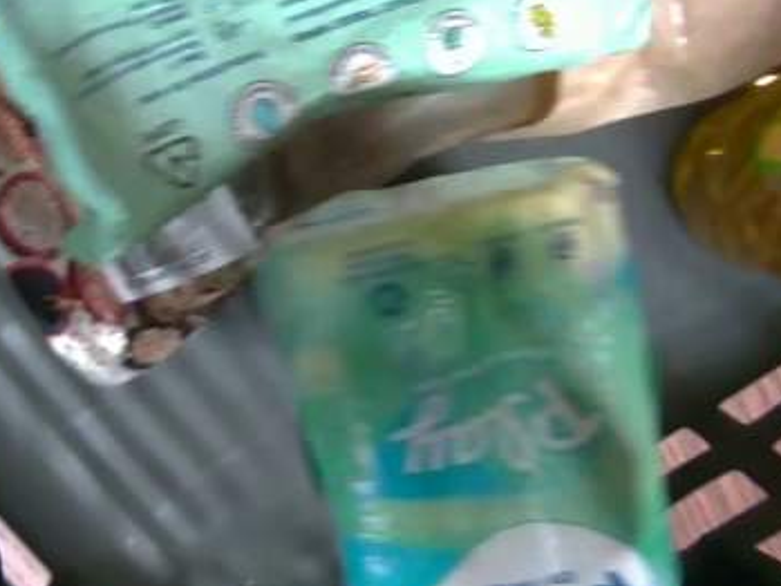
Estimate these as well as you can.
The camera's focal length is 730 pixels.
If I nudge the gripper to the left, will it move away from the pale green packet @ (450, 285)?
(1) No (2) Yes
(2) Yes

Should the gripper move down or up in the image to stay away from the pale green packet?
(1) down (2) up
(1) down

With a forward move of 4.6 cm, do the fingertips end up short of where they'd be level with the pale green packet?
(1) No (2) Yes
(1) No

